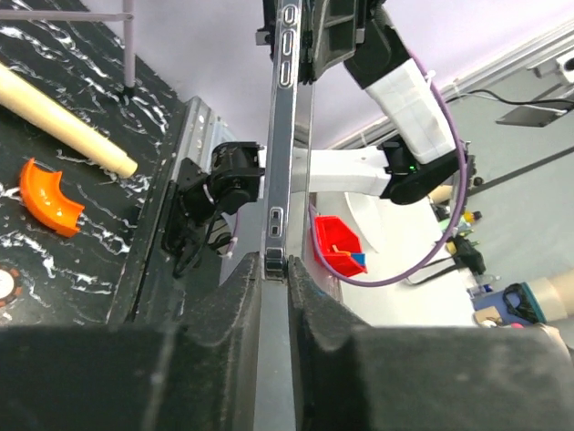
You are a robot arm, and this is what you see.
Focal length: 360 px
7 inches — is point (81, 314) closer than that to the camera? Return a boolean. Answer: false
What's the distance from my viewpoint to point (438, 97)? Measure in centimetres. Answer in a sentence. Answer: The range from the camera to point (438, 97) is 43.1 centimetres.
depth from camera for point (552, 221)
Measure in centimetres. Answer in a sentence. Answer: Point (552, 221) is at a depth of 236.8 centimetres.
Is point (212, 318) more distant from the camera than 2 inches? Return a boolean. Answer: true
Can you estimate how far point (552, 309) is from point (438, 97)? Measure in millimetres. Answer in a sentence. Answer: Point (438, 97) and point (552, 309) sit about 2089 millimetres from each other.
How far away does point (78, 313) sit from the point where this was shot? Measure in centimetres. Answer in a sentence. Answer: The estimated depth of point (78, 313) from the camera is 35.6 centimetres.
